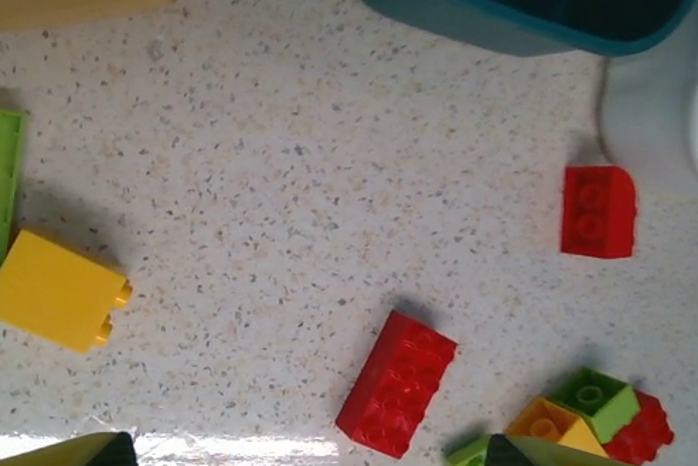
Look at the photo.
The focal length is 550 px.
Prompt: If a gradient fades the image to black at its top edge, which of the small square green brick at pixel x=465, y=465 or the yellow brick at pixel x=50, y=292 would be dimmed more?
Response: The yellow brick.

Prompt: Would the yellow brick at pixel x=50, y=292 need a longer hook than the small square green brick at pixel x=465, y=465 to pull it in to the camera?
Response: No.

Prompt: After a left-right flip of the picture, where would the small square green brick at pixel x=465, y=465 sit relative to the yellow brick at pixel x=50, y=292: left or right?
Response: Left.

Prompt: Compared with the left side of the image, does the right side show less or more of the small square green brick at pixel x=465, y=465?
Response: More.

